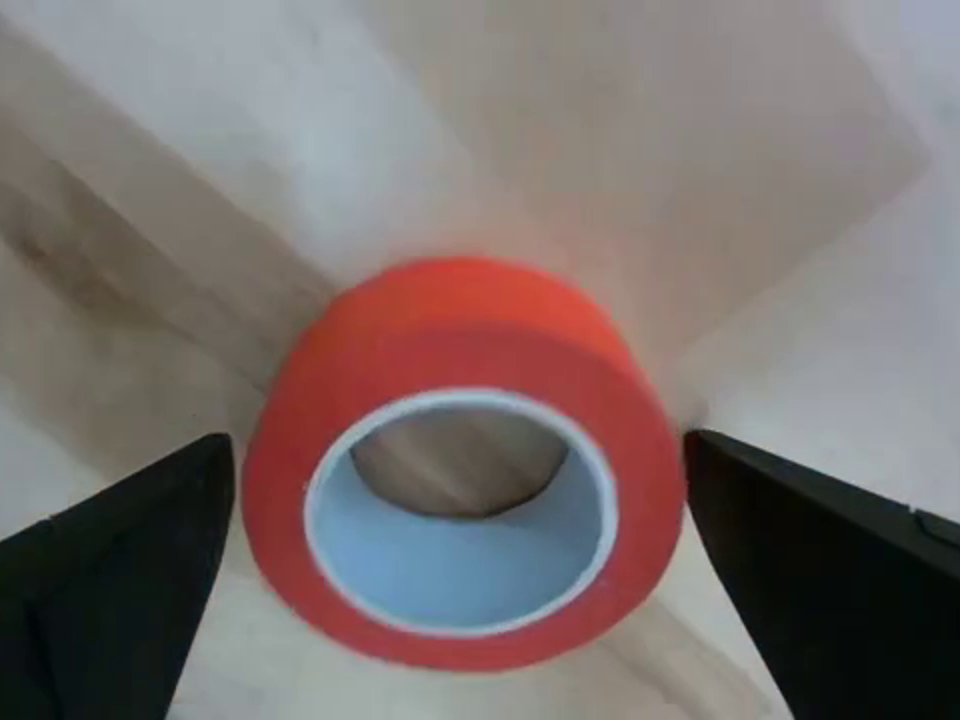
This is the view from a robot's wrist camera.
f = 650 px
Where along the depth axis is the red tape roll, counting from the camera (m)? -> 0.119
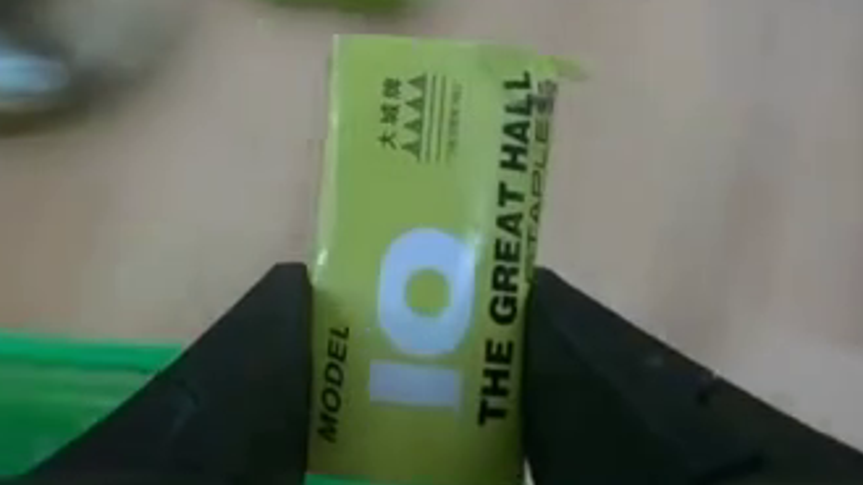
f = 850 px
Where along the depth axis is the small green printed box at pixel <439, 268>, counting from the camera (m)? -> 0.095
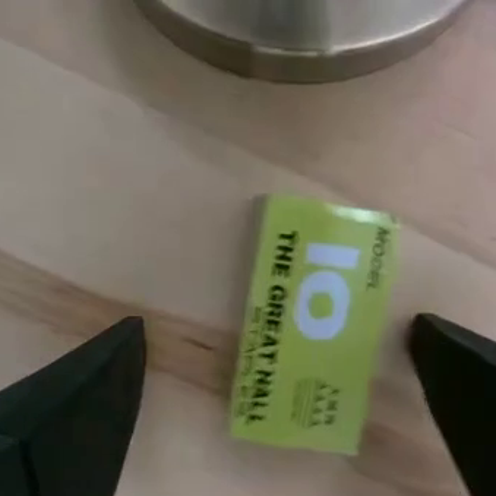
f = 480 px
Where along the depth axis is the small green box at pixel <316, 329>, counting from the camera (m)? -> 0.097
